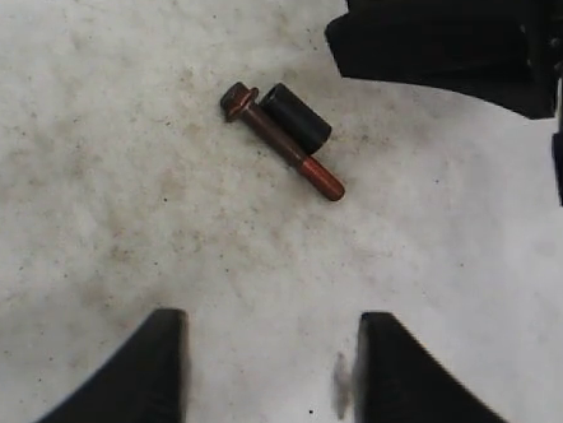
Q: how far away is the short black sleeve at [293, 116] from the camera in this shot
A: approx. 285 millimeters
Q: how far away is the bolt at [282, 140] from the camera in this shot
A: approx. 284 millimeters
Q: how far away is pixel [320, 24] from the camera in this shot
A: approx. 327 millimeters
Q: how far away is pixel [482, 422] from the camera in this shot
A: approx. 83 millimeters
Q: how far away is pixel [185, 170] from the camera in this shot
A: approx. 267 millimeters
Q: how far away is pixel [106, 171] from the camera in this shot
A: approx. 249 millimeters
